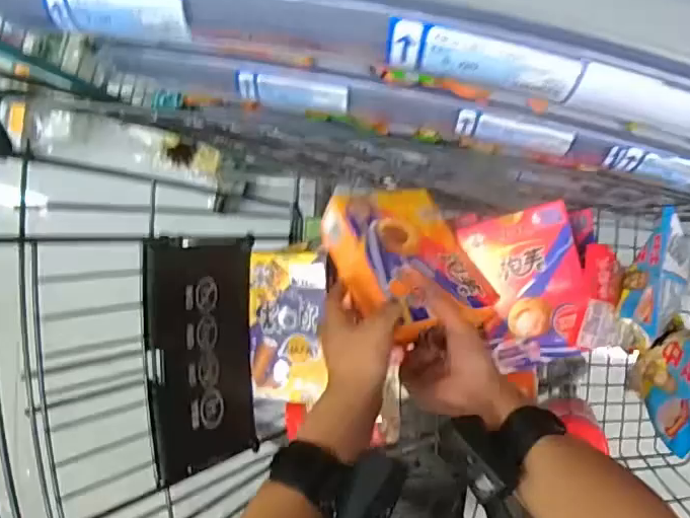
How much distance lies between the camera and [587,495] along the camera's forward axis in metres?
0.388

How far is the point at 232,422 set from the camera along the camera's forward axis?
66.2 cm

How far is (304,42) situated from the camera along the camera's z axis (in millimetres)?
343

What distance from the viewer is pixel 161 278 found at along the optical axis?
0.578m

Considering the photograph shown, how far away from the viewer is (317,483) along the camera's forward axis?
1.335 feet

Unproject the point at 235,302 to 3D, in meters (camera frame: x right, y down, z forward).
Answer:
(-0.121, 0.046, 0.678)

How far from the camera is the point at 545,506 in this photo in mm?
405

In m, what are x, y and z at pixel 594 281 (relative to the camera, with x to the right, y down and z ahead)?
(0.252, 0.022, 0.597)

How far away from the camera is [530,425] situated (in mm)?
449

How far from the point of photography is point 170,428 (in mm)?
584

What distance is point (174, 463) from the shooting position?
586mm
